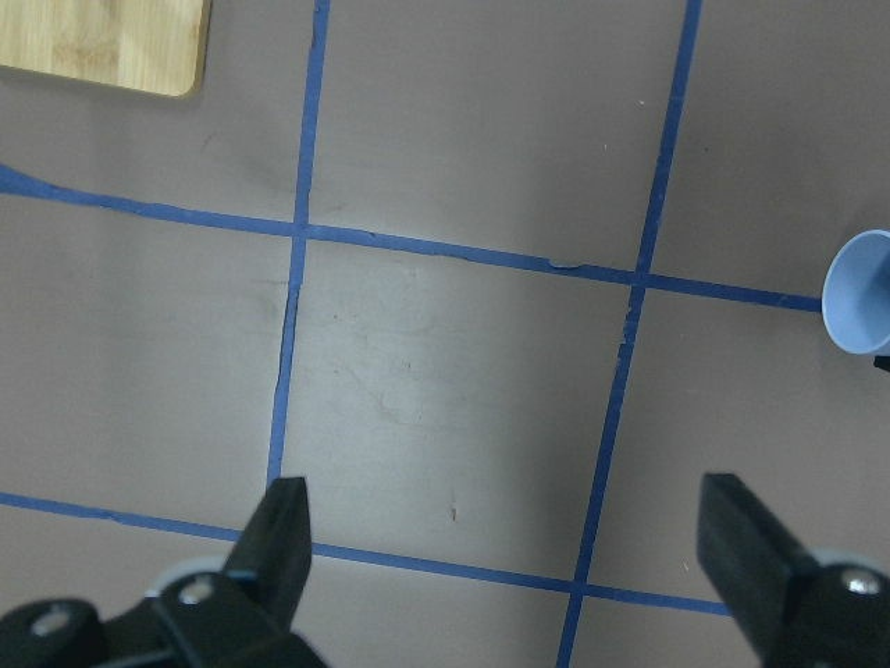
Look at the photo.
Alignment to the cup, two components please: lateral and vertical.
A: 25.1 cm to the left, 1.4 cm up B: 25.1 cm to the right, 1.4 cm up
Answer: B
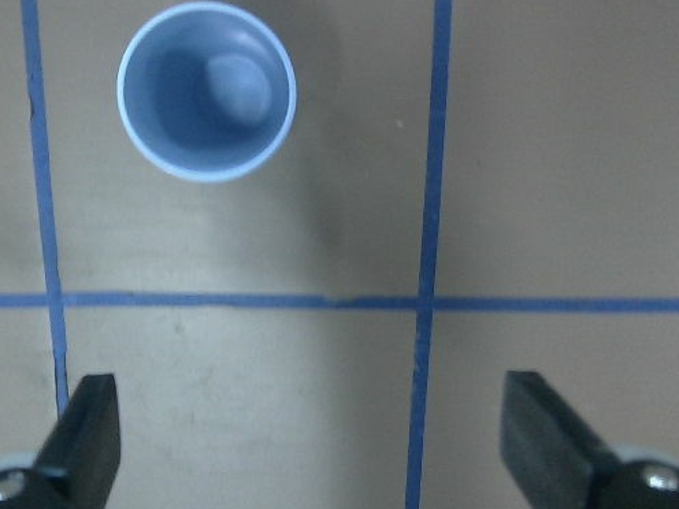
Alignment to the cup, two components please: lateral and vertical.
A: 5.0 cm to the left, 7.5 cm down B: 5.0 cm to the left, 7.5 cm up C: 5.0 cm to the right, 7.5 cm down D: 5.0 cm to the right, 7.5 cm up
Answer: B
